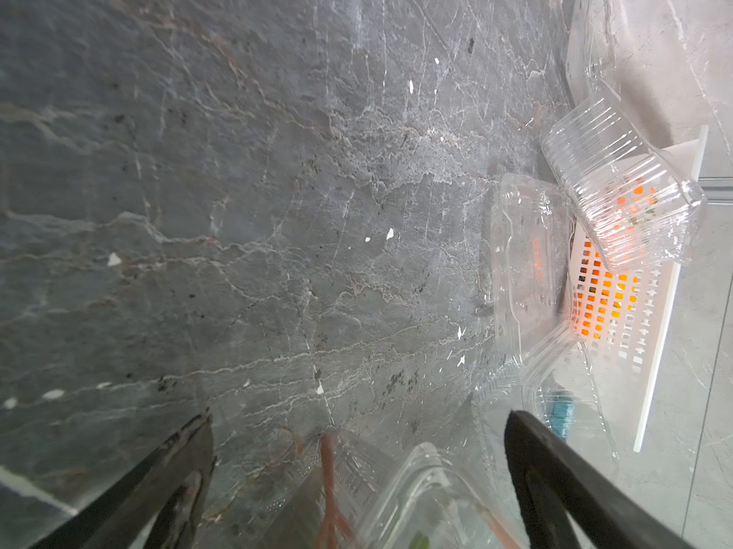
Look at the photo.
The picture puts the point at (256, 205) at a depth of 11 centimetres.
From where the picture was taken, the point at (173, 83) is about 8 centimetres away.
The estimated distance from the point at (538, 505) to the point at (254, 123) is 14 centimetres.
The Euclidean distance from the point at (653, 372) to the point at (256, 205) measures 43 centimetres.
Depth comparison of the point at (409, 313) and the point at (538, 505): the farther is the point at (409, 313).
